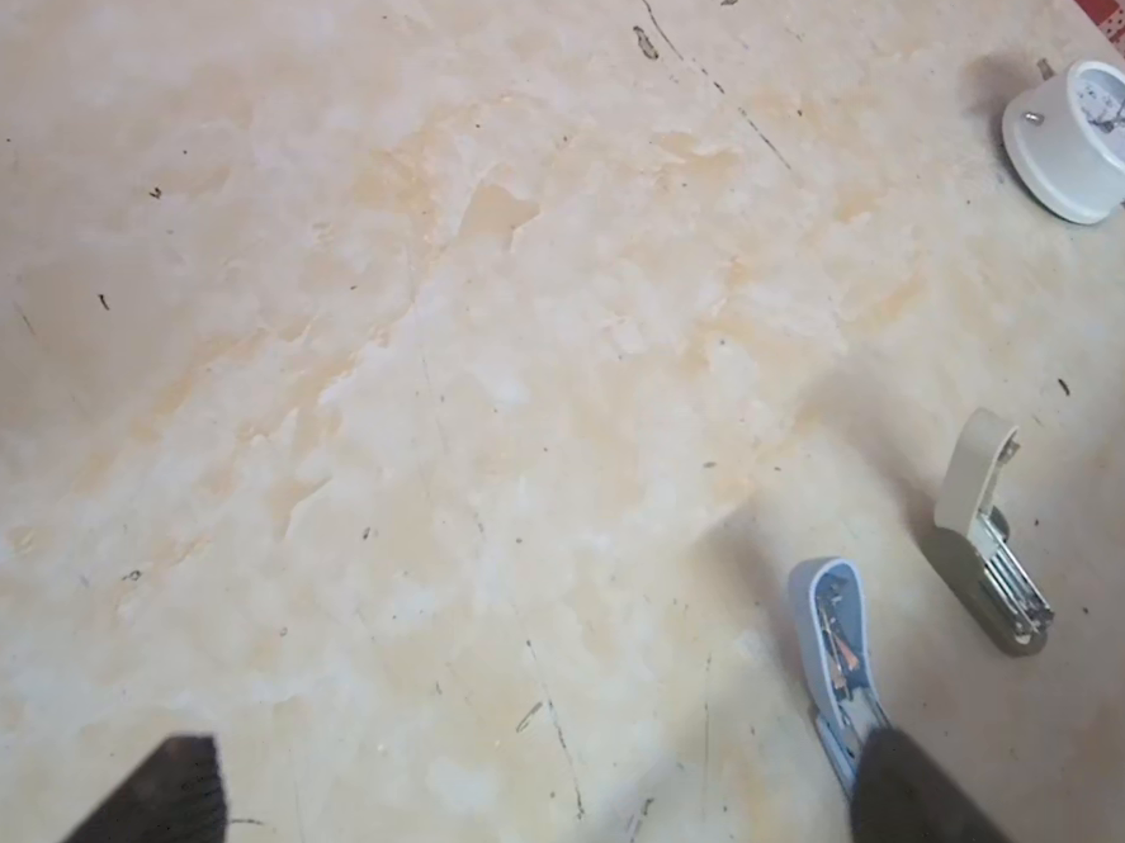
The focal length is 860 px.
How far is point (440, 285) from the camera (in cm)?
36.9
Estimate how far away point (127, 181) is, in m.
0.34
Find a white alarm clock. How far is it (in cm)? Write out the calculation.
Location: (1087, 128)
Edge pixels: (1052, 77), (1123, 199)
Apparent span = √((1123 − 1052)² + (199 − 77)²) = 141 px
Actual span ≈ 7.7 cm
Depth = focal length × actual span ÷ apparent span = 860 × 7.7 ÷ 141 = 47.0 cm
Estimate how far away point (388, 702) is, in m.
0.29
